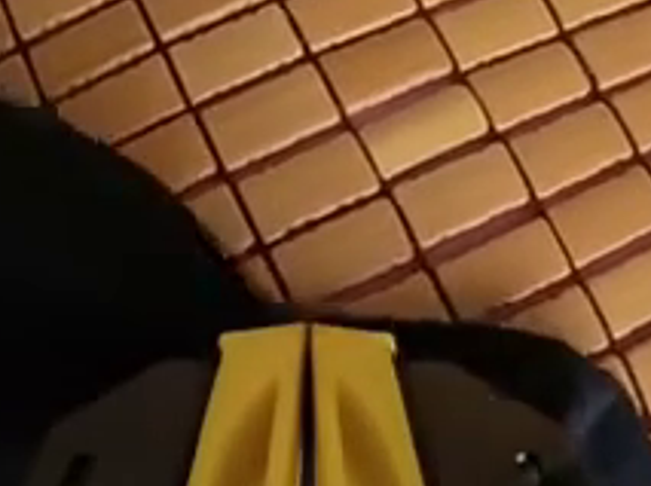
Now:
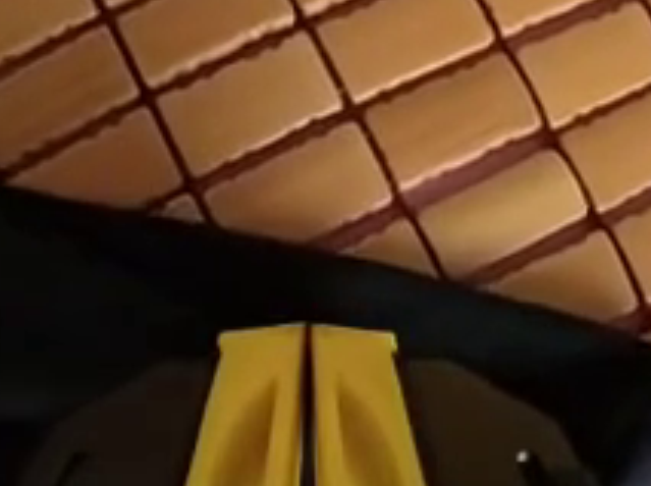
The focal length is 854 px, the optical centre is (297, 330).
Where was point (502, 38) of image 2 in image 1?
[423, 11]
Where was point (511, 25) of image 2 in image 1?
[430, 2]
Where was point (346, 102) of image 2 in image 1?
[306, 55]
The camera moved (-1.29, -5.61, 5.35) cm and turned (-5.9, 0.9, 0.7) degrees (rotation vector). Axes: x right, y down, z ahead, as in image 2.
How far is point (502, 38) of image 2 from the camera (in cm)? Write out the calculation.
Match in image 1: (423, 11)
Lens distortion: too large to triangulate
Depth ≈ 18.3 cm
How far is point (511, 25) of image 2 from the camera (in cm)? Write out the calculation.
Match in image 1: (430, 2)
Lens distortion: too large to triangulate
Depth ≈ 18.2 cm
